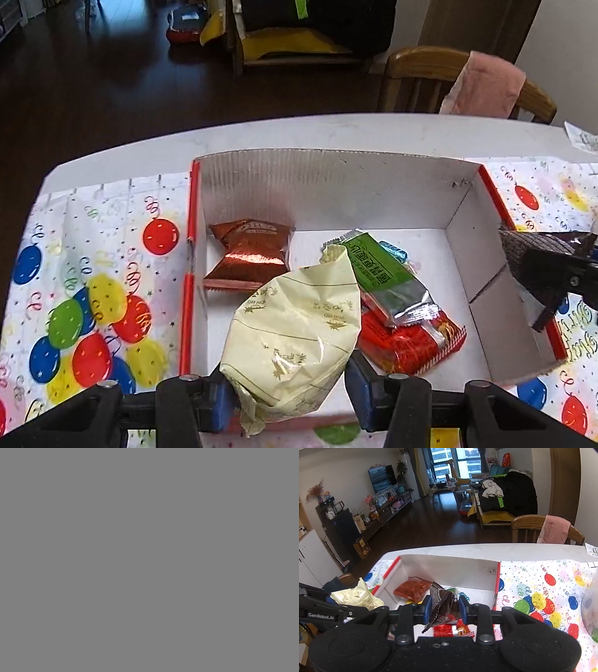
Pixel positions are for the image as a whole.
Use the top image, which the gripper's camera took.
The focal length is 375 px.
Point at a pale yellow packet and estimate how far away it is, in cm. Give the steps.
Position in the image: (298, 337)
Edges: (271, 281), (321, 405)
Size in the image = √((321 - 271)² + (405 - 281)²) = 134 px
Real size ≈ 5.2 cm
Depth = focal length × real size / size in the image = 375 × 5.2 / 134 = 14.6 cm
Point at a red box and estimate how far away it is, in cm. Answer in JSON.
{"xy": [193, 288], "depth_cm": 24.2}
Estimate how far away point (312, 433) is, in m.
0.293
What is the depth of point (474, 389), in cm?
9.1
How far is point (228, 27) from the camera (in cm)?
159.3
